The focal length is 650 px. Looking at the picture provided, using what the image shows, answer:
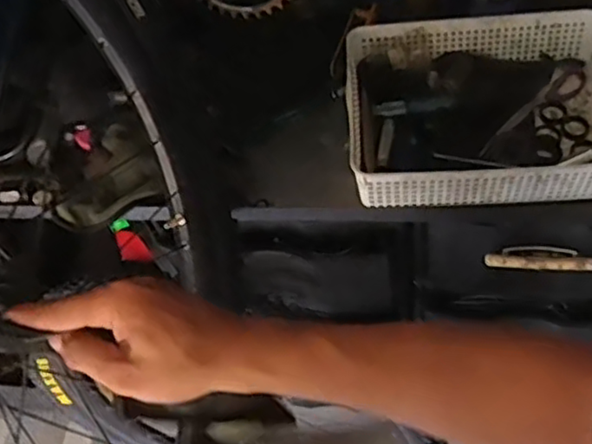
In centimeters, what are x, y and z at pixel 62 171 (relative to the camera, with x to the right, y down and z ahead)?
(-29.0, -6.4, 86.0)

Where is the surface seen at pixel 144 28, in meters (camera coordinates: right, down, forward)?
(-0.145, -0.189, 0.649)

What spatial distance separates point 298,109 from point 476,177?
28.5 centimetres

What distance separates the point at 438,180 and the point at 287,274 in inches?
10.49

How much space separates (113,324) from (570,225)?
572 mm

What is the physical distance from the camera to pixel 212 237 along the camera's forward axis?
0.731 m

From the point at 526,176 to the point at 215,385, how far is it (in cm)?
42.8

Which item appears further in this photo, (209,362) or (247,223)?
(247,223)

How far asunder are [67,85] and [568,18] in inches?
24.92

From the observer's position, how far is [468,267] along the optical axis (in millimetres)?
895

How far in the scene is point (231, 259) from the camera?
2.465 feet

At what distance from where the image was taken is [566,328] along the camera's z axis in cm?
92.2

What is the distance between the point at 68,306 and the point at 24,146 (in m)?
0.475

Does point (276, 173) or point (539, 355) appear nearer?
point (539, 355)

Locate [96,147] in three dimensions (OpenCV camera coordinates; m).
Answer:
(-0.249, -0.095, 0.858)

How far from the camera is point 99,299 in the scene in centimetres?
43.2

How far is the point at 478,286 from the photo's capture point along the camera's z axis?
0.918m

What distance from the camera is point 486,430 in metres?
0.416

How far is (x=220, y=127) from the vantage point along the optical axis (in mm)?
862

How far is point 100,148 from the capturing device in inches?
33.75

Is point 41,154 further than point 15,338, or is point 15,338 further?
point 41,154

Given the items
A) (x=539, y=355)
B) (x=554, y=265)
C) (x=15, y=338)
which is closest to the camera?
(x=539, y=355)

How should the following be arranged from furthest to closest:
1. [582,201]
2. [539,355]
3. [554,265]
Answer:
[554,265] > [582,201] > [539,355]
